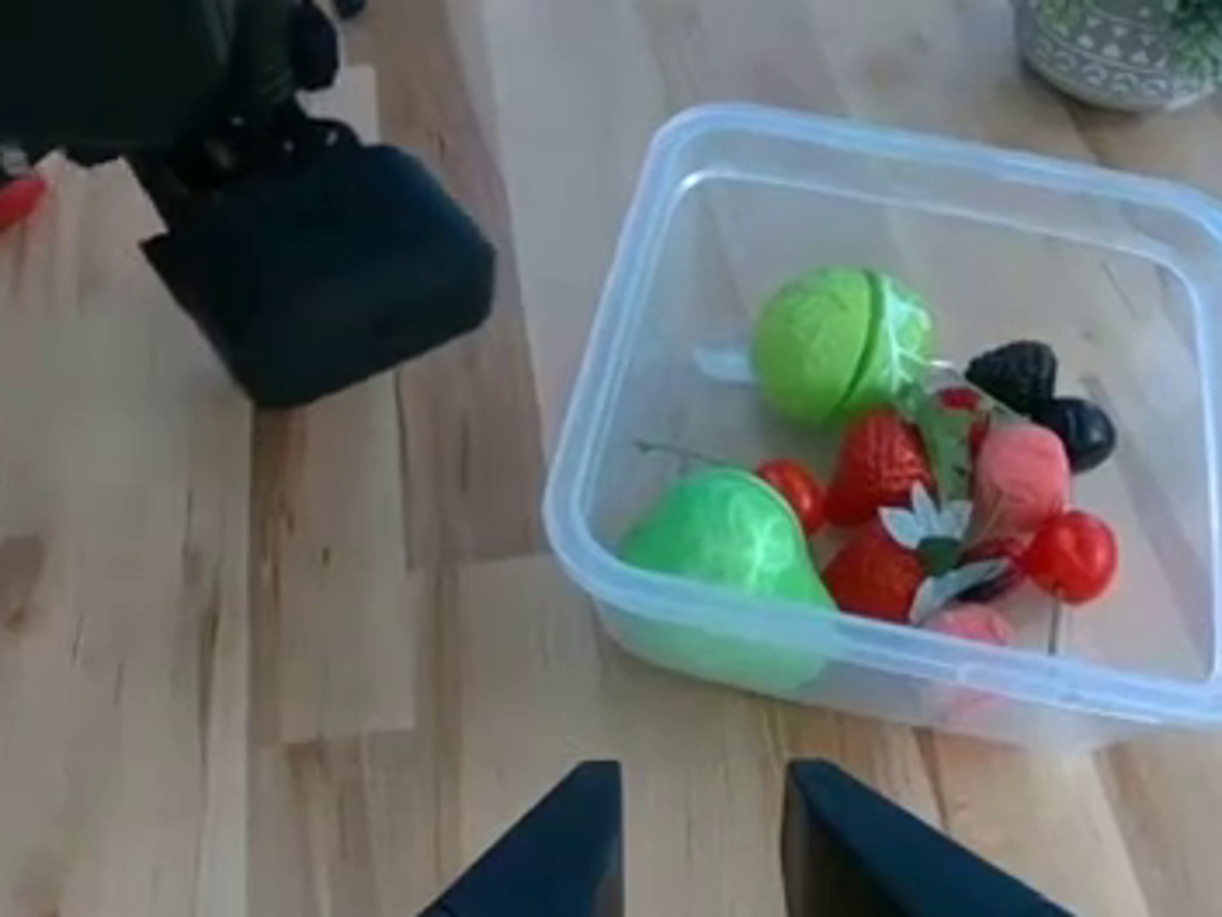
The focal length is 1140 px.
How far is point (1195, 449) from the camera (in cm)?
35.5
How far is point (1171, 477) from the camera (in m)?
0.35
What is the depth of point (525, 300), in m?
0.36
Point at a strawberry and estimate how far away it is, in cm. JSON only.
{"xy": [880, 474], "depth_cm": 30.7}
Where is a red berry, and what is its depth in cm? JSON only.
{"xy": [1070, 560], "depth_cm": 30.9}
